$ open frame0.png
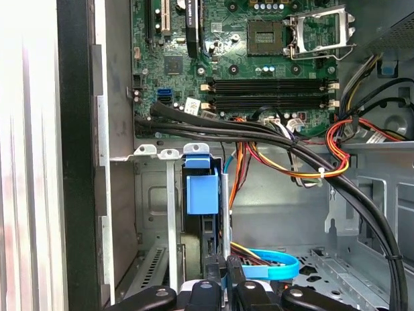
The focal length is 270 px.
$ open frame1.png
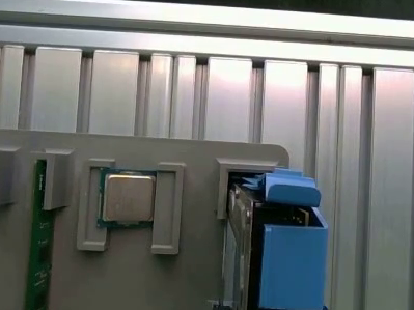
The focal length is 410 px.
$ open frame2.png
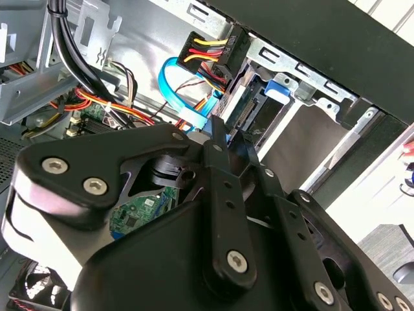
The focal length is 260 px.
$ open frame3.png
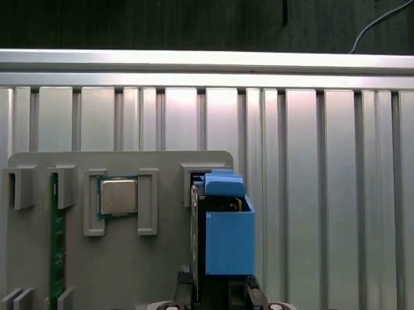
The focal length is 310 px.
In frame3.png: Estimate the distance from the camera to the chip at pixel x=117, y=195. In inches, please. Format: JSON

{"value_in": 10.6}

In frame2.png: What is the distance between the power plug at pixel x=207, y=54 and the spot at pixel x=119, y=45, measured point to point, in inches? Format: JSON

{"value_in": 7.9}

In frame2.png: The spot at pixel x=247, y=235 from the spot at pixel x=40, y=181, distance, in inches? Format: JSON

{"value_in": 2.3}

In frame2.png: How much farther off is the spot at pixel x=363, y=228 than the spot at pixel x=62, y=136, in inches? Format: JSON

{"value_in": 3.5}

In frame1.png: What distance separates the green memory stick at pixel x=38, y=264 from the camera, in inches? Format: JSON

{"value_in": 10.3}

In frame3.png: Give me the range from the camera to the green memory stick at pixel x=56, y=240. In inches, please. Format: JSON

{"value_in": 10.2}

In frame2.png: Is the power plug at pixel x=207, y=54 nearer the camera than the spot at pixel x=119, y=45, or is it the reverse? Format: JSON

{"value": "power plug at pixel x=207, y=54"}

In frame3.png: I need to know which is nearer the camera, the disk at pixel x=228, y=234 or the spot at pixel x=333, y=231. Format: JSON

{"value": "disk at pixel x=228, y=234"}

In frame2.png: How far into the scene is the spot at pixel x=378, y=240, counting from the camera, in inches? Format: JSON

{"value_in": 65.2}

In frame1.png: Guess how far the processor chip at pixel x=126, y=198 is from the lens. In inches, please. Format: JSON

{"value_in": 10.5}

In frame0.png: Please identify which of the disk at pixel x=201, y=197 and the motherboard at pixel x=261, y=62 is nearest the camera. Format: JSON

{"value": "disk"}

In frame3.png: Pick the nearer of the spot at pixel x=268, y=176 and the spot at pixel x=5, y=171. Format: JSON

{"value": "spot at pixel x=5, y=171"}

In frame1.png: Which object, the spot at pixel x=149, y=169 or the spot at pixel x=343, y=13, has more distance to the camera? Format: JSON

{"value": "spot at pixel x=343, y=13"}

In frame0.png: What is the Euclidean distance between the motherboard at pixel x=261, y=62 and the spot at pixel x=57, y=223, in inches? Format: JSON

{"value_in": 12.8}

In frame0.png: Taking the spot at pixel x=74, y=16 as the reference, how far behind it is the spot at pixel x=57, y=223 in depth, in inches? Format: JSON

{"value_in": 6.8}

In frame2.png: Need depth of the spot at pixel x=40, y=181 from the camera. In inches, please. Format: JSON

{"value_in": 2.5}

